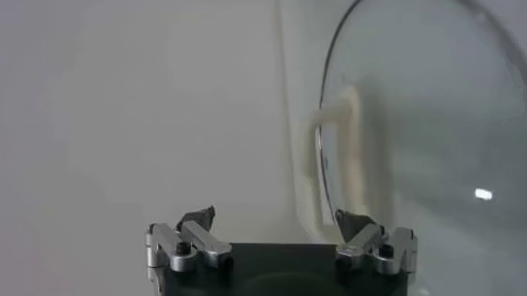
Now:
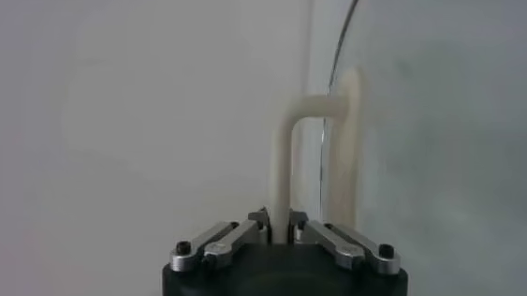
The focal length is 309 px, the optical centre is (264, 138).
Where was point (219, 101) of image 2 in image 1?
[207, 137]
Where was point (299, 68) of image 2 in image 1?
[274, 97]
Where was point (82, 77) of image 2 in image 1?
[84, 133]
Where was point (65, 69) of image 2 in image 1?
[69, 129]
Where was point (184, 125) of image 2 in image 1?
[179, 163]
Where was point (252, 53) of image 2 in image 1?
[230, 90]
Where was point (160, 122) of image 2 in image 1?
[157, 163]
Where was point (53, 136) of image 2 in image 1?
[62, 190]
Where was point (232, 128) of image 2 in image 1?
[223, 160]
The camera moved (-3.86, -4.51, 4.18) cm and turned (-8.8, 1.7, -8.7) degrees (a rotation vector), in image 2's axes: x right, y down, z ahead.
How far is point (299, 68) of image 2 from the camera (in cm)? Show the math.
Same point in image 1: (274, 97)
Lens distortion: small
Without the rotation = (274, 97) rotated by (8.8, -1.7, 8.7) degrees = (275, 49)
Parallax in x = 275 - 299 = -24 px
Pixels from centre = 275 - 264 = 11 px
Depth = (focal length * move right - pixels from centre * move ahead) / parallax = (309 * (-3.86) - 11 * 4.18) / (-24) = (-1192.74 - 45.98) / (-24) = -1238.72 / (-24) = 51.6 cm
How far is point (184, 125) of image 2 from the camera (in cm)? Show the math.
Same point in image 1: (179, 163)
Lens distortion: small
Without the rotation = (179, 163) rotated by (8.8, -1.7, 8.7) degrees = (170, 102)
Parallax in y = 102 - 125 = -23 px
Pixels from centre = 102 - 138 = -36 px
Depth = (focal length * move down - pixels from centre * move ahead) / parallax = (309 * (-4.51) - (-36) * 4.18) / (-23) = (-1393.59 - (-150.48)) / (-23) = -1243.11 / (-23) = 54.0 cm
